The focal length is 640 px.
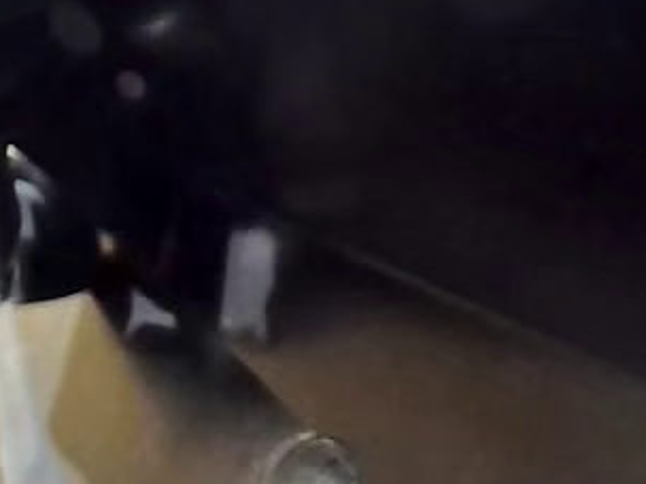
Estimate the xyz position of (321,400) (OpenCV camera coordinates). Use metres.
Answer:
(0.000, 0.017, 0.070)

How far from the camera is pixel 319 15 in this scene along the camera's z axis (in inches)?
2.46

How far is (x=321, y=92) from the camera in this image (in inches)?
2.67

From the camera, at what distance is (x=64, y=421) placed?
0.338 ft

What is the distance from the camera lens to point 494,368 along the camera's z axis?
0.214 ft

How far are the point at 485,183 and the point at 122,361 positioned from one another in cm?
6.3

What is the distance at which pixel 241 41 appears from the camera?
0.219 feet

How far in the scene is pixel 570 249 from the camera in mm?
64

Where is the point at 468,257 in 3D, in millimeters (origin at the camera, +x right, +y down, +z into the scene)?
(15, 2, 70)

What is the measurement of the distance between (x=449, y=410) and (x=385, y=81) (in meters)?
0.033

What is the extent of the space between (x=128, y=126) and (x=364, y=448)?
4.8 centimetres

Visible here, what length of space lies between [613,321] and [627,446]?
0.012m

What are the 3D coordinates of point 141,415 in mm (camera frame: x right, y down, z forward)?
(-28, 26, 95)

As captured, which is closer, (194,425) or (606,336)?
(606,336)

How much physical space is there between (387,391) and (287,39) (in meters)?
0.038

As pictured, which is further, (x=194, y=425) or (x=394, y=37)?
(x=194, y=425)

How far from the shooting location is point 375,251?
0.076m

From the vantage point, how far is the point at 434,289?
73mm

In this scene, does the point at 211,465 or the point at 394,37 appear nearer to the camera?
the point at 394,37

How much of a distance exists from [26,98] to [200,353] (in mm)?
38

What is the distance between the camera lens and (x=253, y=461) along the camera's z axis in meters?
0.082
